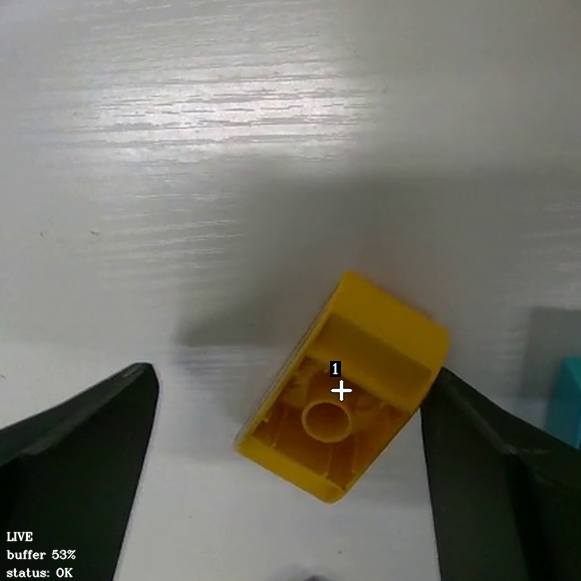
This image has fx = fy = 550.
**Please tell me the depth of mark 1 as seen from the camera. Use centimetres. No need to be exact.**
approximately 13 centimetres

